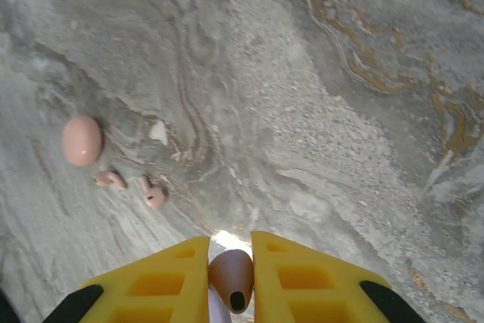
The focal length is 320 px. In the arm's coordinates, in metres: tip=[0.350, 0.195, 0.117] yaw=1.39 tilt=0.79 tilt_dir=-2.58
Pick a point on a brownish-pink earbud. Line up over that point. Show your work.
Brownish-pink earbud: at (231, 278)
Spot straight below the gripper: (230, 248)
Error right in the picture ≈ 0.006 m
Error up in the picture ≈ -0.005 m
Picture right, in the arm's axes = (cos(yaw), sin(yaw)) = (cos(1.39), sin(1.39)) = (0.180, 0.984)
Picture up, in the arm's axes = (-sin(yaw), cos(yaw)) = (-0.984, 0.180)
Move = error right * picture right + error up * picture up = 0.006 * (0.180, 0.984) + (-0.005) * (-0.984, 0.180) = (0.006, 0.005) m
Goal = tip + move = (0.350, 0.195) + (0.006, 0.005) = (0.356, 0.200) m
Distance to move = sqrt(0.006^2 + 0.005^2) = 0.008 m
Lined up before the move (within 0.02 m)? 0.008 < 0.02, so yes
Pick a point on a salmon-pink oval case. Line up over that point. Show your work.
Salmon-pink oval case: at (81, 140)
Spot straight below the gripper: (230, 248)
Error right in the picture ≈ -0.219 m
Error up in the picture ≈ 0.044 m
Picture right, in the arm's axes = (cos(yaw), sin(yaw)) = (cos(1.39), sin(1.39)) = (0.180, 0.984)
Picture up, in the arm's axes = (-sin(yaw), cos(yaw)) = (-0.984, 0.180)
Move = error right * picture right + error up * picture up = -0.219 * (0.180, 0.984) + 0.044 * (-0.984, 0.180) = (-0.083, -0.208) m
Goal = tip + move = (0.350, 0.195) + (-0.083, -0.208) = (0.267, -0.013) m
Distance to move = sqrt((-0.083)^2 + (-0.208)^2) = 0.224 m
Lined up before the move (within 0.02 m)? 0.224 >= 0.02, so no
